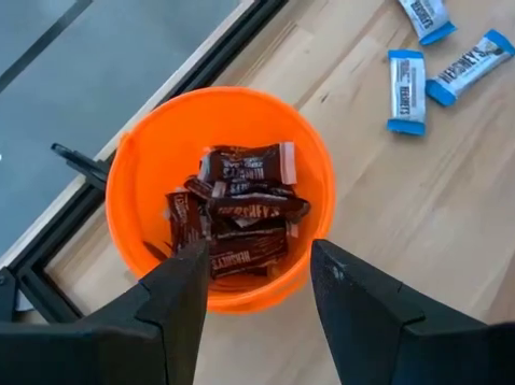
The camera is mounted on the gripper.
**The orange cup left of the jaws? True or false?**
true

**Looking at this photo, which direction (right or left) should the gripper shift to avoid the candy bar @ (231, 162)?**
right

